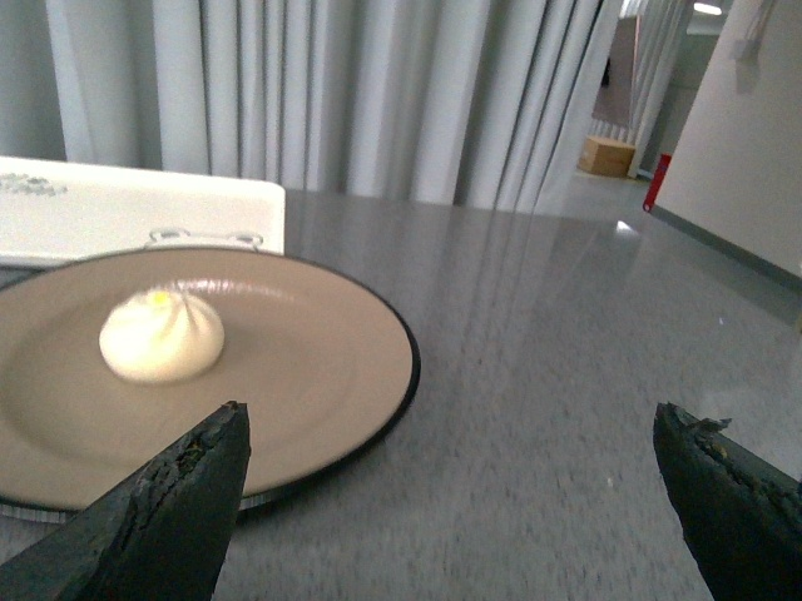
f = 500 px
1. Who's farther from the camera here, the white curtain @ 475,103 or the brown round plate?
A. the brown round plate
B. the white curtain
B
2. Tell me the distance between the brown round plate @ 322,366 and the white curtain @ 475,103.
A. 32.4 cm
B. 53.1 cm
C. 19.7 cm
B
